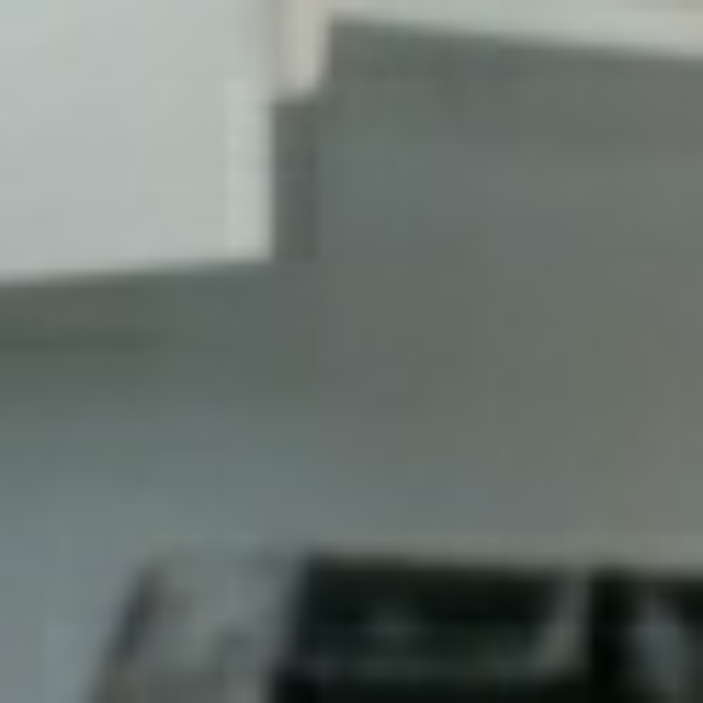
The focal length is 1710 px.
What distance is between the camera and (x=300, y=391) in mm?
132

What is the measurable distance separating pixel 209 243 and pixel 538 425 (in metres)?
0.042

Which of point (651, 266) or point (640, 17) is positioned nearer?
point (640, 17)

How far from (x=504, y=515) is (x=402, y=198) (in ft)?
0.098

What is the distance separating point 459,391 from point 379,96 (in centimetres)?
2.5

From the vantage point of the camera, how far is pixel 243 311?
5.06 inches

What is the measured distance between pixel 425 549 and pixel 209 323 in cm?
2.7

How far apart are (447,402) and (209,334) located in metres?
0.019

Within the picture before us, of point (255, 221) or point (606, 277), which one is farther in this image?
point (606, 277)

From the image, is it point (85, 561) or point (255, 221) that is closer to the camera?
point (255, 221)

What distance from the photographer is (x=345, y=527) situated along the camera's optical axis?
0.455 ft

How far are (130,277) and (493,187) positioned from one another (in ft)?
0.089

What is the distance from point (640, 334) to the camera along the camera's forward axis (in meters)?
0.131

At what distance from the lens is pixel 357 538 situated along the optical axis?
0.457 ft

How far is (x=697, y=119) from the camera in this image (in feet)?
0.401

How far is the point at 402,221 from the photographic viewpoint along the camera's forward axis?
125 millimetres

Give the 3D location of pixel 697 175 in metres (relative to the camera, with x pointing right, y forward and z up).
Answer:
(0.025, 0.125, 0.013)

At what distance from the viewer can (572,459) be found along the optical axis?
137mm

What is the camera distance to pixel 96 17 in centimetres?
9.4

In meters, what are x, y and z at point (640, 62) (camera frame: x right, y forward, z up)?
(0.020, 0.120, 0.020)

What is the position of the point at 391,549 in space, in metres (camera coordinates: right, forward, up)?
(0.003, 0.140, -0.016)
